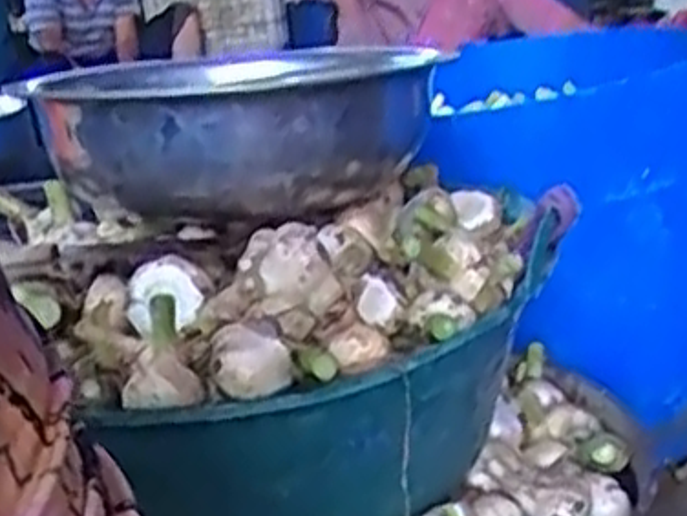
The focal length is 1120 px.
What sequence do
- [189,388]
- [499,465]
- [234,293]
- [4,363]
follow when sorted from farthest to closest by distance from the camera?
1. [499,465]
2. [234,293]
3. [189,388]
4. [4,363]

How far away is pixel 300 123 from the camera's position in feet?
2.56

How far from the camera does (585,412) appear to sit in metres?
1.05

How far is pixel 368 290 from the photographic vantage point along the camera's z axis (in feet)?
2.37

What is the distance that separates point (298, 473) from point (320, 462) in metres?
0.02

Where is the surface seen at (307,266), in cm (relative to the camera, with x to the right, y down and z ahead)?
(-2.4, 0.6, 75.4)

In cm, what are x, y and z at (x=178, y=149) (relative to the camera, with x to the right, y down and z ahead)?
(-11.4, -7.5, 77.5)

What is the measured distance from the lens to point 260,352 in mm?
680

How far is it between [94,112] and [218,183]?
5.81 inches

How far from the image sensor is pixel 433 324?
734 millimetres

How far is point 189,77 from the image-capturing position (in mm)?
973

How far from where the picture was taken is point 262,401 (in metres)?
0.67

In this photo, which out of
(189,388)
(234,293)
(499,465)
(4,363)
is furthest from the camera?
(499,465)

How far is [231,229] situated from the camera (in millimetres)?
967

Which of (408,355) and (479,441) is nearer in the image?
(408,355)

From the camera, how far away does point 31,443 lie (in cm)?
26.9

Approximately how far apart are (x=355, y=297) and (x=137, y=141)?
214 millimetres

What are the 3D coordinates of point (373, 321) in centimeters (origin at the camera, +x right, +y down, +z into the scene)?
(1.9, 4.0, 72.2)

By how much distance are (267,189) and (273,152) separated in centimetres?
2.7

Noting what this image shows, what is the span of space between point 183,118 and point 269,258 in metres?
0.11

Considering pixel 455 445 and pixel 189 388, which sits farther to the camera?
pixel 455 445

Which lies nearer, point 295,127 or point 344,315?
point 344,315

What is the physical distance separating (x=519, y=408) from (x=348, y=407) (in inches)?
16.71
